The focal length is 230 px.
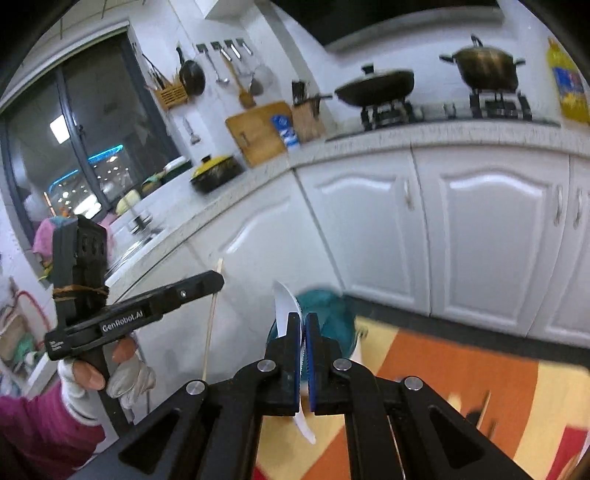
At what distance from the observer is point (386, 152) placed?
527 millimetres

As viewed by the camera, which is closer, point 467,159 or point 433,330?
point 467,159

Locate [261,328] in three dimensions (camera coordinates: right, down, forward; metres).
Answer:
(-0.127, 0.240, 0.808)

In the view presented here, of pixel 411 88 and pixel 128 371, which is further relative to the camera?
pixel 411 88

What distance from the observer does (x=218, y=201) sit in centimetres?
60.6

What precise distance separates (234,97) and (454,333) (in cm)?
143.0

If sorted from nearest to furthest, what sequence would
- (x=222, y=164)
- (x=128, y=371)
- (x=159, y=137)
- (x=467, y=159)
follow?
1. (x=128, y=371)
2. (x=467, y=159)
3. (x=222, y=164)
4. (x=159, y=137)

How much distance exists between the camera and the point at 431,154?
44.4 centimetres

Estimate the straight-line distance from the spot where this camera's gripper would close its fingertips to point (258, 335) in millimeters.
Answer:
727

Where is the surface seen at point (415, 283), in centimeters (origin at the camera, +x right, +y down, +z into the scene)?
(44.2, 7.9, 76.9)

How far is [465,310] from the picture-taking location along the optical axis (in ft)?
2.16

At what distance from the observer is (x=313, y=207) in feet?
2.86

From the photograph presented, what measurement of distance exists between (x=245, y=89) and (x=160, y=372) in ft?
4.13

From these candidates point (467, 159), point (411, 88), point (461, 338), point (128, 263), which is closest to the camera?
point (467, 159)

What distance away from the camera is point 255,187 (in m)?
0.68

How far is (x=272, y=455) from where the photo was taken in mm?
244

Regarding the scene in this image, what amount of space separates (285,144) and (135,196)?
793 millimetres

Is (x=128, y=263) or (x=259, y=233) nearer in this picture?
(x=128, y=263)

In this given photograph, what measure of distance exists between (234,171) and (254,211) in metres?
0.38

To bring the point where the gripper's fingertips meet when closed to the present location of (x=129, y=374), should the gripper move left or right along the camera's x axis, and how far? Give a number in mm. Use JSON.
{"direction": "left", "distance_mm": 145}

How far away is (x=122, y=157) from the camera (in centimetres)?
89.6

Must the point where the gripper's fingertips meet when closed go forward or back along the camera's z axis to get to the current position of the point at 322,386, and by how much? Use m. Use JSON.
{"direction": "back", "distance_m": 0.056}

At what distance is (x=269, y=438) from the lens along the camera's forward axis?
0.27 meters

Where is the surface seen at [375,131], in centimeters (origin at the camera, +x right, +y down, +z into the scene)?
(22.0, -36.7, 53.4)

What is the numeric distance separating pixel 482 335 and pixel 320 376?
929 mm

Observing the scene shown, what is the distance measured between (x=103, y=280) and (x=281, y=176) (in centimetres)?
70.9

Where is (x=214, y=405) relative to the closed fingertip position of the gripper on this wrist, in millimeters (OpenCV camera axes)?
(-28, 11, -68)
